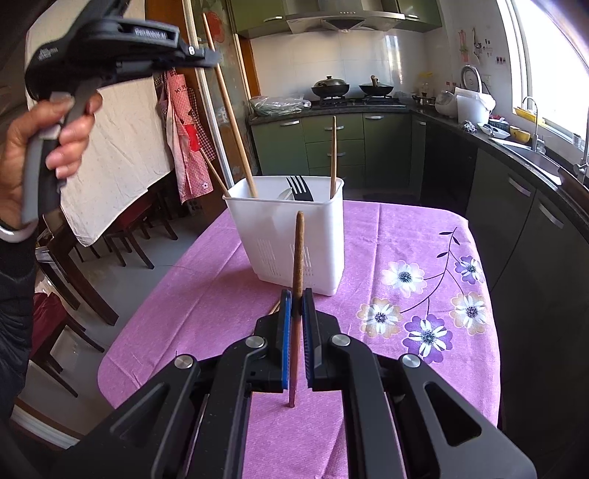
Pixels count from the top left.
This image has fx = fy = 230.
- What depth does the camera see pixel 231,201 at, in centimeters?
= 26.8
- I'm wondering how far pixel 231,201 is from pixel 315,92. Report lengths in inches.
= 71.3
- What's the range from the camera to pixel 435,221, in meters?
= 0.408
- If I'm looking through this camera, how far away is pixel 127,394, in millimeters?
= 215
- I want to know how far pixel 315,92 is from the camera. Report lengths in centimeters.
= 159.3
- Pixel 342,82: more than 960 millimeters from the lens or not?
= yes
